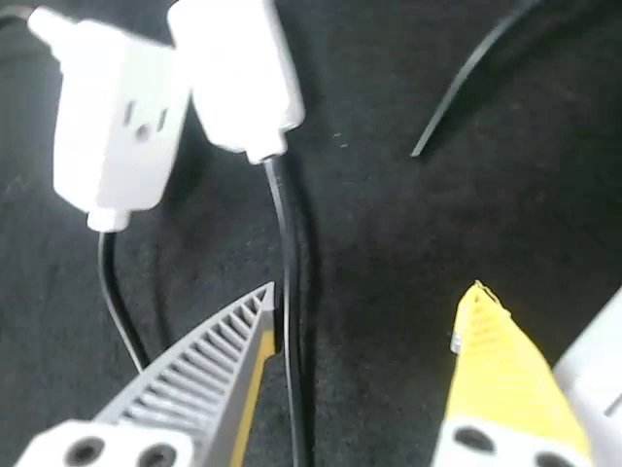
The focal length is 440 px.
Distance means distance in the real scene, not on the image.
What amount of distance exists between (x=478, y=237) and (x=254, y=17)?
0.090 m

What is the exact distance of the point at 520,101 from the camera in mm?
124

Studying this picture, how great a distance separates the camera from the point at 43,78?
173 millimetres

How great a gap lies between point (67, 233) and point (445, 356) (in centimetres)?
14.1

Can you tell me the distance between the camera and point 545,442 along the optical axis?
0.224ft

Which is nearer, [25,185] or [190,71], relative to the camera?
[190,71]

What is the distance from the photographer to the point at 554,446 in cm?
6.8

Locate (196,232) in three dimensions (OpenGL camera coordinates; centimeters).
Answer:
(-3.6, -0.1, -15.2)

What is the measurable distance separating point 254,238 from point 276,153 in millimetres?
31

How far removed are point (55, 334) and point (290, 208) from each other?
0.346ft

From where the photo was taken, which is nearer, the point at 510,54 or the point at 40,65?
the point at 510,54

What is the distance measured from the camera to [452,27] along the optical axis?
0.424ft

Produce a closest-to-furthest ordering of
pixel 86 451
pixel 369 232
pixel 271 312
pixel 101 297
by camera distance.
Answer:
pixel 86 451
pixel 271 312
pixel 369 232
pixel 101 297

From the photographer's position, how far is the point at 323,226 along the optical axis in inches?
5.49

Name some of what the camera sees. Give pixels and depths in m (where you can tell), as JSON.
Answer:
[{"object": "slotted socket", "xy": [117, 112], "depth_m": 0.127}, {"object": "black cord", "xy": [287, 292]}]

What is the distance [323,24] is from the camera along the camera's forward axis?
0.460ft

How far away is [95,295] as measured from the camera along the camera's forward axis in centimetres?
16.4

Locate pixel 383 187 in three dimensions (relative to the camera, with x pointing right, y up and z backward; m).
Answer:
(0.025, 0.012, -0.134)
